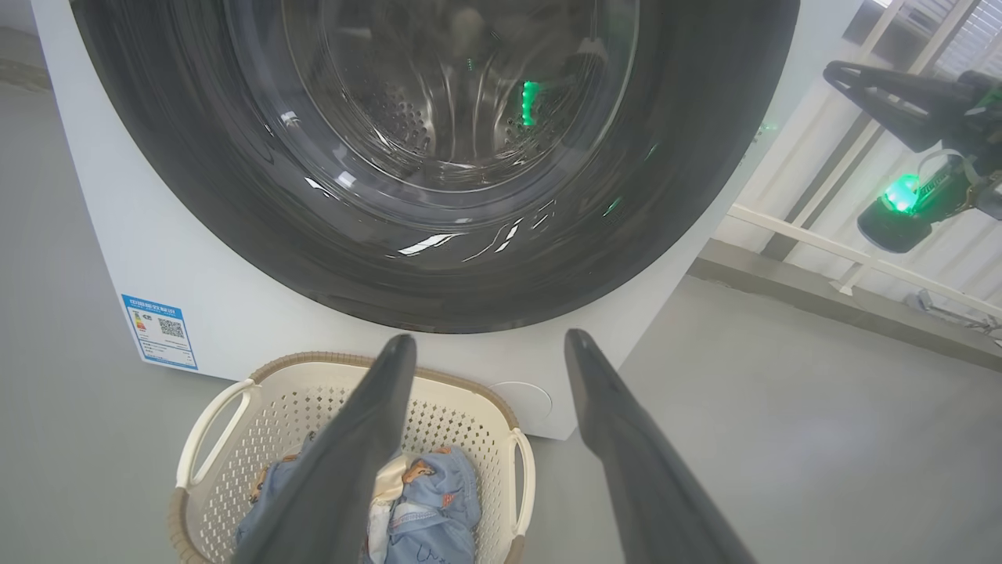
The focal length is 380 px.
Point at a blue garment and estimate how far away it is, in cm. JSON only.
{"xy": [436, 510], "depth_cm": 40.9}
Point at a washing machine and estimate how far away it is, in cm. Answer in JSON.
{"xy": [447, 171], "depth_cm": 38.4}
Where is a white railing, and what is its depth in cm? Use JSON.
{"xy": [867, 263], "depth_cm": 144.3}
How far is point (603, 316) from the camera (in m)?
0.439
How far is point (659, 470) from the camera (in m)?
0.065
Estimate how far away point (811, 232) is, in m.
1.447
